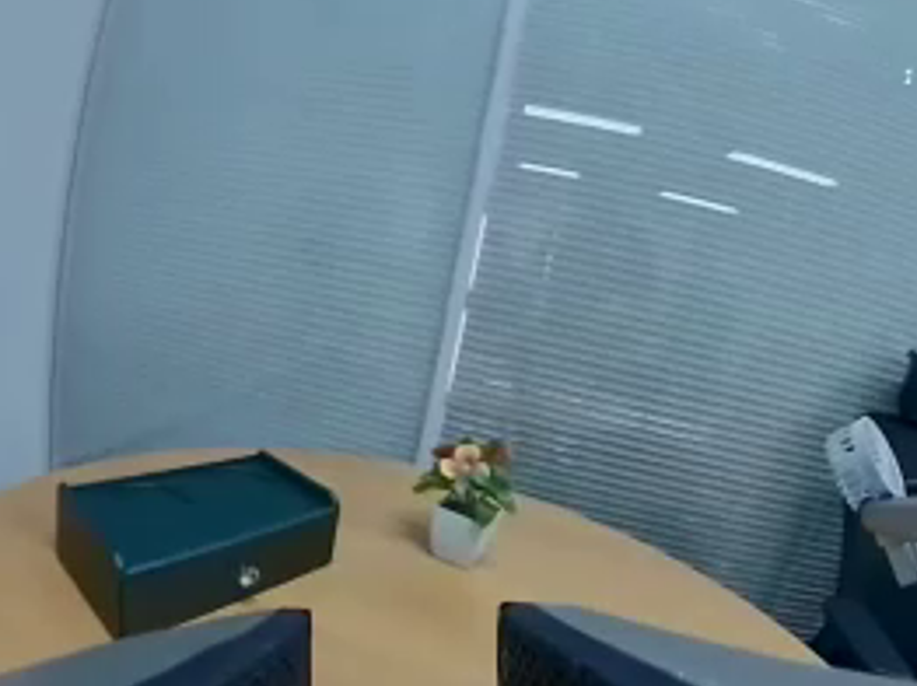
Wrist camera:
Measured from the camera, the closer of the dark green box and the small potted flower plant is the dark green box.
